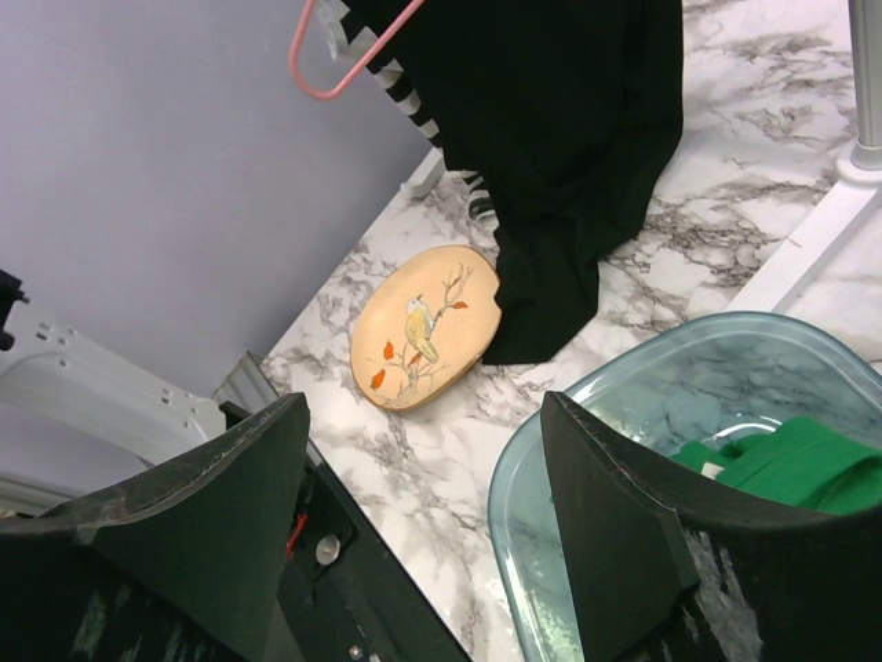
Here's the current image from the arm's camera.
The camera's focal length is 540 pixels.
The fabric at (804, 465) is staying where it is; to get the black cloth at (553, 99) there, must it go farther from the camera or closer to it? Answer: closer
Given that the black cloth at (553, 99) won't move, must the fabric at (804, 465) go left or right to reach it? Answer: left
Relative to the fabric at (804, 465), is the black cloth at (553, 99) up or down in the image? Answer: up
